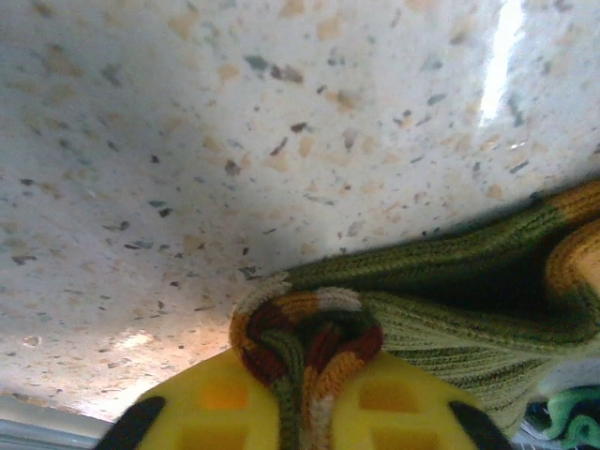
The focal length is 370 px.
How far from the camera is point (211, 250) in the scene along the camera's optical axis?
67mm

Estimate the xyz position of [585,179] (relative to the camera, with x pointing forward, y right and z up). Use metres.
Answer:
(0.065, 0.052, 0.008)

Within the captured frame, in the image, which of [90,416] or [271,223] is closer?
[271,223]

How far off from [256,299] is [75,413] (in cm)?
10.5

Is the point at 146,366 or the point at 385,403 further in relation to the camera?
the point at 146,366

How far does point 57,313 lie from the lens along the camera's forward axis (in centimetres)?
7.7

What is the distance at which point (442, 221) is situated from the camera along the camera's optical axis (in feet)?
0.228

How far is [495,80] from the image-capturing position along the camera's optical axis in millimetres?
47

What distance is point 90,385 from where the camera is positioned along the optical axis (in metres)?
0.112

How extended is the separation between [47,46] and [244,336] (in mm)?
60

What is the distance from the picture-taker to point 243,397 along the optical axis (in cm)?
6.5

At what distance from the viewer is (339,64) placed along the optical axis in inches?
1.68

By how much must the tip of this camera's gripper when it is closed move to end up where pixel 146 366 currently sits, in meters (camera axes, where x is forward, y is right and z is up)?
(0.012, -0.046, -0.007)

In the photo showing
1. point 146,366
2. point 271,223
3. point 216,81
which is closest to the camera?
point 216,81

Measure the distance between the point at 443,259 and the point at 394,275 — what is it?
1.0cm

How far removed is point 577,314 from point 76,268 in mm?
95

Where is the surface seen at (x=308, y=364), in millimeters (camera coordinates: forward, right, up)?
(73, 2, -28)

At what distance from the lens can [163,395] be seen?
6.5cm

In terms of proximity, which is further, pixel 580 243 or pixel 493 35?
pixel 580 243

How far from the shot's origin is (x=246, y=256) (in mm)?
70

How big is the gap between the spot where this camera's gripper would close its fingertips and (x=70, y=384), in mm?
73

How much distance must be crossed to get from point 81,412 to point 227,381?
98 mm

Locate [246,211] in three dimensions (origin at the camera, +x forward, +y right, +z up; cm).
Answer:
(6.0, -0.9, 0.2)

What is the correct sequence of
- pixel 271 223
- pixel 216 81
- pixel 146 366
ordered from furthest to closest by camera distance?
pixel 146 366 → pixel 271 223 → pixel 216 81

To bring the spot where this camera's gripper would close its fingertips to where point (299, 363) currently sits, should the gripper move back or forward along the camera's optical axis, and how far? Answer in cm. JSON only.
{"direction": "back", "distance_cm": 2.0}

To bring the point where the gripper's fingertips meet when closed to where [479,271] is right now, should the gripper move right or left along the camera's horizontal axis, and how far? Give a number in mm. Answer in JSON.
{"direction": "right", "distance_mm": 36}
